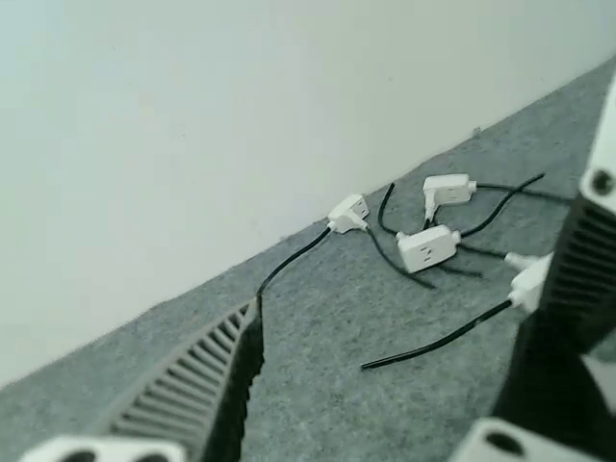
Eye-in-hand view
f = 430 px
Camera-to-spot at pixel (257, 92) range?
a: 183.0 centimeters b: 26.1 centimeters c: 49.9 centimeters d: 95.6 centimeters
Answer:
c
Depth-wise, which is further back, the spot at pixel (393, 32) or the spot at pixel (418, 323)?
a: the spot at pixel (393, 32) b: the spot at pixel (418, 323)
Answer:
a
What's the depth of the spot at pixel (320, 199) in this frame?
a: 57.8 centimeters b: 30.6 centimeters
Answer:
a
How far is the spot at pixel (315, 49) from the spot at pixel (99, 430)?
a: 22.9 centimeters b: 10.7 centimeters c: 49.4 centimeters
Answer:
c
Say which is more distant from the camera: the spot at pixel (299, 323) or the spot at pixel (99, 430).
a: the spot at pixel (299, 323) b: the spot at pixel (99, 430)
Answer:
a
